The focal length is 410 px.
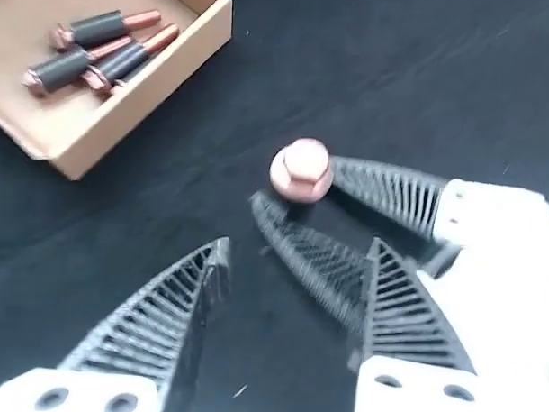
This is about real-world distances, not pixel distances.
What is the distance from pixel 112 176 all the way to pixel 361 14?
230 mm

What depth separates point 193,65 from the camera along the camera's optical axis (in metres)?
0.292

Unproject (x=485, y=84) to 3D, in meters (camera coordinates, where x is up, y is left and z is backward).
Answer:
(0.093, -0.162, -0.312)

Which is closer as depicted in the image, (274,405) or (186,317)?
(186,317)

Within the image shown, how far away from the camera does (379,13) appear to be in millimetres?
330

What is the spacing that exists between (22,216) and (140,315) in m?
0.211

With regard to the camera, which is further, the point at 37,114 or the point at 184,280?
the point at 37,114

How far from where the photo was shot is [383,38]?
0.321 meters

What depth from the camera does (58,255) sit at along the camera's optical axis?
0.836 ft

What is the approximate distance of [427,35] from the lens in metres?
0.325

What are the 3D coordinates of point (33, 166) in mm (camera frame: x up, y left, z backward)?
(26, 161, -272)

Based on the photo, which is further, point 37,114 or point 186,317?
point 37,114

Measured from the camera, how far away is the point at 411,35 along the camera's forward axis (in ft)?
1.063

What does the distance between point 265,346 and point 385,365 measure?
173 mm

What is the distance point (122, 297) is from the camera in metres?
0.249

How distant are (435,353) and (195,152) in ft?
0.731

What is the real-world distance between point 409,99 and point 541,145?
0.329 ft

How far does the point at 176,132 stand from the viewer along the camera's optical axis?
0.285 metres

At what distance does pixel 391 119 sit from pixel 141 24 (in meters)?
0.200

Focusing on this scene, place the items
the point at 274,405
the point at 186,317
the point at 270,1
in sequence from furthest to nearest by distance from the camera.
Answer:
the point at 270,1
the point at 274,405
the point at 186,317

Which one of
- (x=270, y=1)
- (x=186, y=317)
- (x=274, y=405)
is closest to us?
(x=186, y=317)

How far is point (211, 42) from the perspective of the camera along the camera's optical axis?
0.289 metres

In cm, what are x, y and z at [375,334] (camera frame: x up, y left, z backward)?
(-2.9, -2.3, -9.3)
